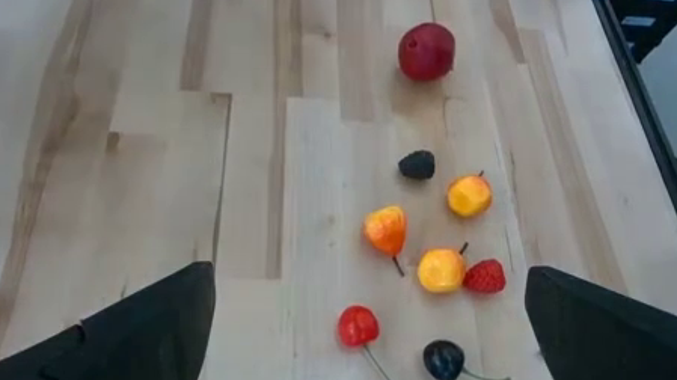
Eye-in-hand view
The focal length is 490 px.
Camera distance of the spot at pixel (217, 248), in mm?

327 millimetres

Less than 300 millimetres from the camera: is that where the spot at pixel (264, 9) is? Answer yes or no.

no

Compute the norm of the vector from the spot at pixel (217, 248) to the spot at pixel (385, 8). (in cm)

28.3 centimetres

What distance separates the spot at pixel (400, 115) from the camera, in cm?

40.5 centimetres

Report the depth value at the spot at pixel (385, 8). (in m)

0.467 metres

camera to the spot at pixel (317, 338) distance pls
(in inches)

12.1 inches

